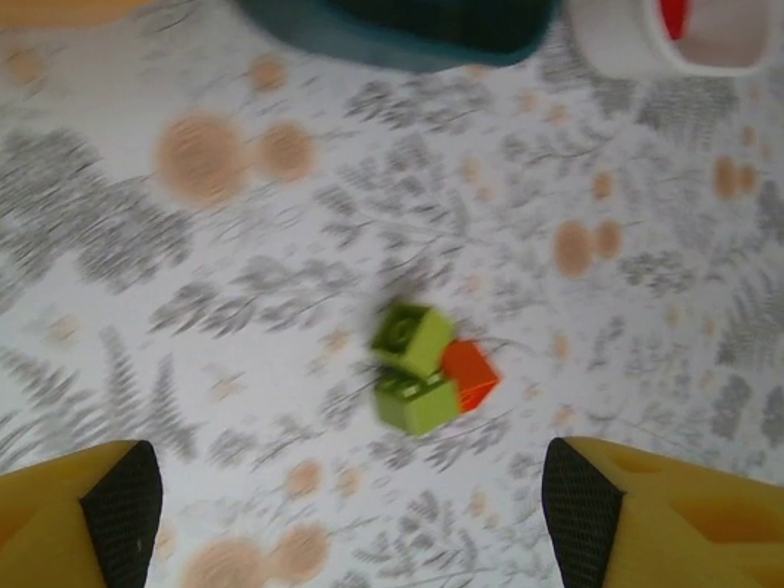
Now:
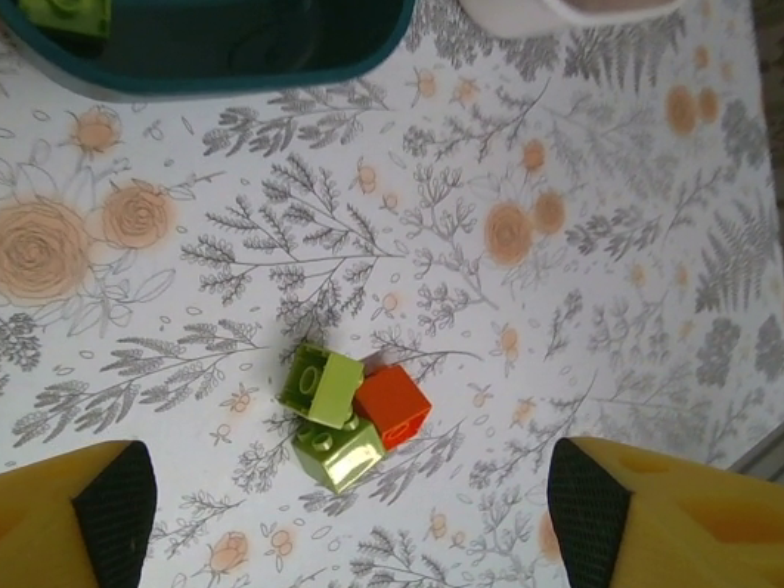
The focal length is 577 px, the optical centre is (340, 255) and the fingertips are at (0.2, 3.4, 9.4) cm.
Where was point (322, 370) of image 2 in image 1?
[418, 323]
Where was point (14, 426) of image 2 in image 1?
[152, 313]
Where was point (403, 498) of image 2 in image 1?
[452, 469]
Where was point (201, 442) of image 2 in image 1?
[299, 369]
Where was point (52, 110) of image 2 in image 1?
[240, 45]
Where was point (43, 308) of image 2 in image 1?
[198, 212]
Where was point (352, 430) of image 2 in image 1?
[435, 383]
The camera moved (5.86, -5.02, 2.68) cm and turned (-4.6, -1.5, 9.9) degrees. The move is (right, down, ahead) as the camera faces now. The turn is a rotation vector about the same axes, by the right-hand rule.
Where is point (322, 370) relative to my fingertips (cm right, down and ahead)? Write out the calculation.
In image 1: (418, 323)
Lens distortion: small
Corrected for the turn = (418, 323) rotated by (4.6, 1.5, -9.9) degrees = (439, 261)
Disparity in x = 439 − 322 = 117 px
Pixels from centre = 439 − 340 = 99 px
Depth = (focal length × move right − pixels from centre × move ahead) / disparity = (577 × 5.86 − 99 × 2.68) / 117 = (3381.22 − 265.32) / 117 = 3115.9 / 117 = 26.6 cm
Right of the camera = (x − centre x) × depth / focal length = (322 − 340) × 26.6 / 577 = -0.8 cm
Down from the camera = (y − centre y) × depth / focal length = (370 − 255) × 26.6 / 577 = 5.3 cm
From the fingertips = (right, down, depth) − fingertips = (-0.8, 5.3, 26.6) − (0.2, 3.4, 9.4) = (-1.0, 1.9, 17.2) cm
Between the fingers? no
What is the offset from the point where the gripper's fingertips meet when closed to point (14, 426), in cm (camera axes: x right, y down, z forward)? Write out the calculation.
In image 1: (152, 313)
Lens distortion: small
Corrected for the turn = (152, 313) rotated by (4.6, 1.5, -9.9) degrees = (178, 296)
Disparity in x = 178 − 14 = 164 px
Pixels from centre = 178 − 340 = -162 px
Depth = (focal length × move right − pixels from centre × move ahead) / disparity = (577 × 5.86 − (-162) × 2.68) / 164 = (3381.22 − (-434.16)) / 164 = 3815.38 / 164 = 23.3 cm
Right of the camera ≈ -13.4 cm
Down from the camera ≈ 7.0 cm
From the fingertips = (right, down, depth) − fingertips = (-13.4, 7.0, 23.3) − (0.2, 3.4, 9.4) = (-13.6, 3.6, 13.9) cm
Between the fingers? no
